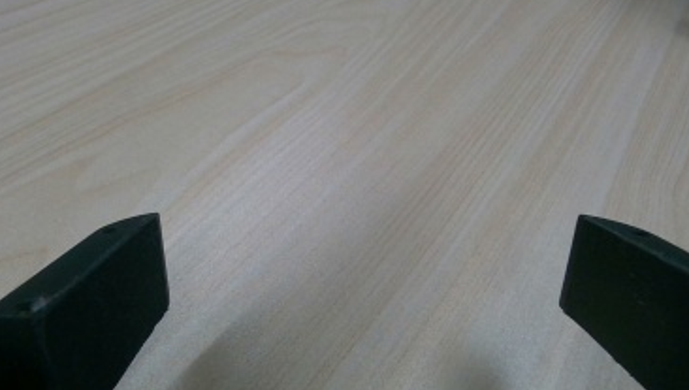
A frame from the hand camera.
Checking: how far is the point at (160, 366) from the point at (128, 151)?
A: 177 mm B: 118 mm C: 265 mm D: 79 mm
D
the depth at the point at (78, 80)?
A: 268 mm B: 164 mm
B
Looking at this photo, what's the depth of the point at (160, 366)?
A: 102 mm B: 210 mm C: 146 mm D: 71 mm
A
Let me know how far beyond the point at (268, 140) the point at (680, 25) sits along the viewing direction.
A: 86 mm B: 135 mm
A
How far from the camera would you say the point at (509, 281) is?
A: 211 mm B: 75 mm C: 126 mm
C
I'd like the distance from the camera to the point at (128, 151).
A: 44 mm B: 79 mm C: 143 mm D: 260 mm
C
